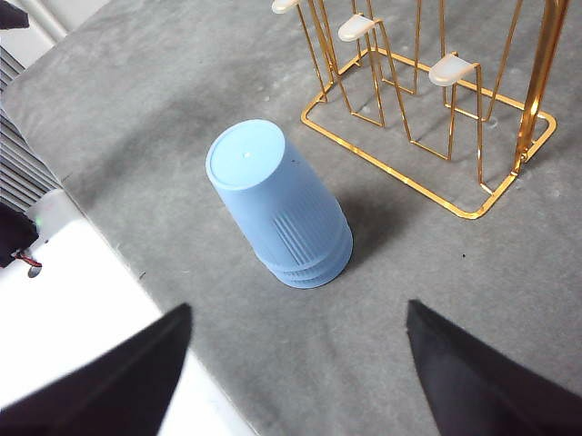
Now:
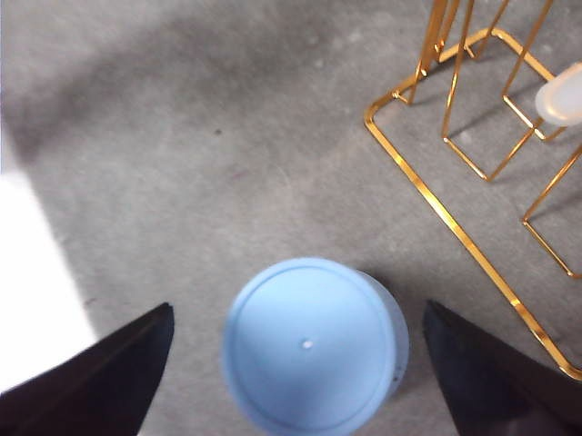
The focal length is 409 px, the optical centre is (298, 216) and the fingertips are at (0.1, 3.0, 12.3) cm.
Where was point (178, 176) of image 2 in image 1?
[189, 187]
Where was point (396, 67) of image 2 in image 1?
[314, 86]
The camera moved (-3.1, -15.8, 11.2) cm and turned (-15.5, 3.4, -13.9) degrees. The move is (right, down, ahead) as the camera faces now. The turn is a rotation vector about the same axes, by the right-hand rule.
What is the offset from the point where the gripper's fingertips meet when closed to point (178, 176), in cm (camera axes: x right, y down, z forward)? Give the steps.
Same point in image 1: (189, 187)
Lens distortion: small
Corrected for the turn = (189, 187) rotated by (15.5, -3.4, 13.9) degrees = (180, 39)
Disparity in y = 39 - 176 = -137 px
Pixels from centre = 39 - 216 = -177 px
Depth = (focal length * move down - pixels from centre * move ahead) / disparity = (409 * (-15.8) - (-177) * 11.2) / (-137) = (-6462.2 - (-1982.4)) / (-137) = -4479.8 / (-137) = 32.7 cm
Right of the camera = (x - centre x) * depth / focal length = (178 - 298) * 32.7 / 409 = -9.6 cm
Down from the camera = (y - centre y) * depth / focal length = (176 - 216) * 32.7 / 409 = -3.2 cm
From the fingertips = (right, down, depth) - fingertips = (-9.6, -3.2, 32.7) - (0.1, 3.0, 12.3) = (-9.7, -6.2, 20.4) cm
Between the fingers? no
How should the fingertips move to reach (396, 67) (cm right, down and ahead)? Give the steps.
Same point in image 1: (314, 86)
Lens distortion: small
Corrected for the turn = (314, 86) rotated by (15.5, -3.4, 13.9) degrees = (340, -43)
Disparity in y = -43 - 67 = -110 px
Pixels from centre = -43 - 216 = -259 px
Depth = (focal length * move down - pixels from centre * move ahead) / disparity = (409 * (-15.8) - (-259) * 11.2) / (-110) = (-6462.2 - (-2900.8)) / (-110) = -3561.4 / (-110) = 32.4 cm
Right of the camera = (x - centre x) * depth / focal length = (396 - 298) * 32.4 / 409 = 7.8 cm
Down from the camera = (y - centre y) * depth / focal length = (67 - 216) * 32.4 / 409 = -11.8 cm
From the fingertips = (right, down, depth) - fingertips = (7.8, -11.8, 32.4) - (0.1, 3.0, 12.3) = (7.7, -14.8, 20.1) cm
Between the fingers? no
